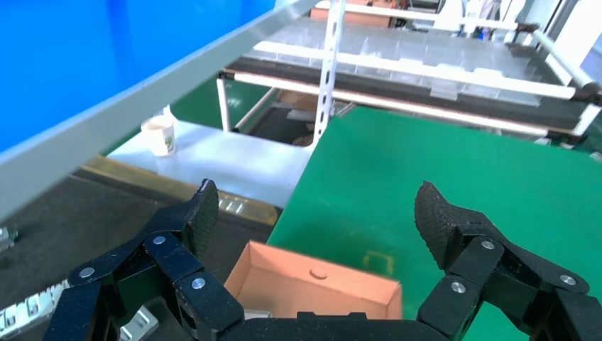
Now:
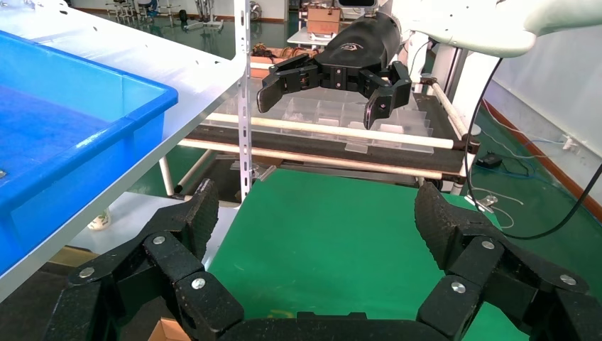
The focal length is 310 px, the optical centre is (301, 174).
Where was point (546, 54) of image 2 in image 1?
out of view
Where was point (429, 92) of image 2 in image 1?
[525, 42]
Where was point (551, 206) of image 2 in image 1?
out of view
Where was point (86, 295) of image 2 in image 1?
on the gripper
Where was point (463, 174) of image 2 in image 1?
[577, 132]
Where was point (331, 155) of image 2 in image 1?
[413, 100]
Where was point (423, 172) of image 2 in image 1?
[524, 127]
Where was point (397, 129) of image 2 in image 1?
[495, 74]
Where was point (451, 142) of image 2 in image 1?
[570, 90]
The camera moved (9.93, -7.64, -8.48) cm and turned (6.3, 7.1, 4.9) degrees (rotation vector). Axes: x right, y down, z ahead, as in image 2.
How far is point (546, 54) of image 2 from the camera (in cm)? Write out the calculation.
In image 1: out of view, so can't triangulate
Estimated depth ≈ 288.7 cm
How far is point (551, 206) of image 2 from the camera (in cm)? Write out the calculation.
In image 1: out of view, so can't triangulate
Estimated depth ≈ 229.1 cm
